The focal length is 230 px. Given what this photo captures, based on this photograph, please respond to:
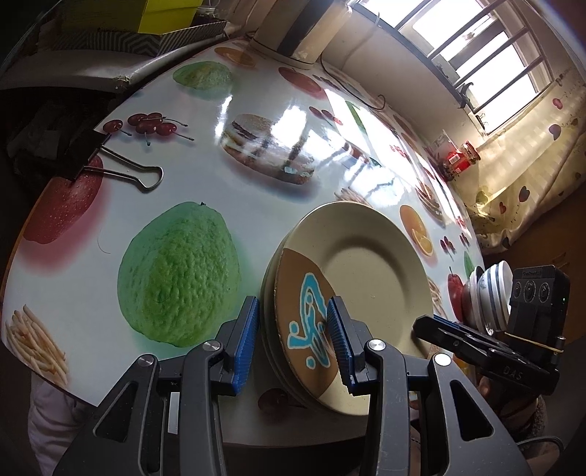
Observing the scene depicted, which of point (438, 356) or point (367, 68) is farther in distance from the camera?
point (367, 68)

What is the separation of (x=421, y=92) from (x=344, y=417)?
823 millimetres

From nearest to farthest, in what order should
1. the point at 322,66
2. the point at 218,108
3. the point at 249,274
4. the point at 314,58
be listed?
1. the point at 249,274
2. the point at 218,108
3. the point at 314,58
4. the point at 322,66

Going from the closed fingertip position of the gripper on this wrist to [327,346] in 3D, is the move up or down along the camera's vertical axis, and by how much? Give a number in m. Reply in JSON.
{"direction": "down", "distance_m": 0.021}

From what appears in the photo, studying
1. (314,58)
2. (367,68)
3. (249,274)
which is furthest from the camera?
(367,68)

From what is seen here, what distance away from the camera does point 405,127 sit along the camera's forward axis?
0.54 m

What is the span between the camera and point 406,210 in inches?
11.11

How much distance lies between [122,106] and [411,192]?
1.305ft

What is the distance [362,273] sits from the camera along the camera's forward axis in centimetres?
15.2

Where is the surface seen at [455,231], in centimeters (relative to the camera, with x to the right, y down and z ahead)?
(34.1, -2.9, 37.8)

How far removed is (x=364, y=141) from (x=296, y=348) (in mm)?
315

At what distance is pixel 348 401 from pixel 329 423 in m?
0.04

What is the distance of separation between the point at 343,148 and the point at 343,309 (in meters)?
0.23

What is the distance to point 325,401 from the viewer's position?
9.5 cm

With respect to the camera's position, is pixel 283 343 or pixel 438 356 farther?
pixel 283 343

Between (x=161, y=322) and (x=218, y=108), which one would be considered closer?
(x=161, y=322)

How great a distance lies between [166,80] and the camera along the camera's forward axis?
169mm

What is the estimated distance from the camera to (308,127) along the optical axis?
0.24 meters

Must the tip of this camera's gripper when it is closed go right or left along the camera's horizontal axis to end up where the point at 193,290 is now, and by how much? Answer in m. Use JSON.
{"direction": "left", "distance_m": 0.056}

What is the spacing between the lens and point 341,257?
5.78 inches

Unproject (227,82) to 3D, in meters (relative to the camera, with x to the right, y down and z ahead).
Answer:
(-0.078, -0.198, 0.212)

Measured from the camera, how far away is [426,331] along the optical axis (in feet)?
0.48

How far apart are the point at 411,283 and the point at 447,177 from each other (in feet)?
1.76

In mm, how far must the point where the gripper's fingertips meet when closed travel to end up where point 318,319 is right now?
20

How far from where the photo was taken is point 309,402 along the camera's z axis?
9.7 centimetres

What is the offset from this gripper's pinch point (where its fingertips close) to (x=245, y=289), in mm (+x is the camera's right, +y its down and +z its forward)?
(-28, -8, 5)

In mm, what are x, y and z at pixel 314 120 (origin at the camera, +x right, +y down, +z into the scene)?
(30, -164, 261)
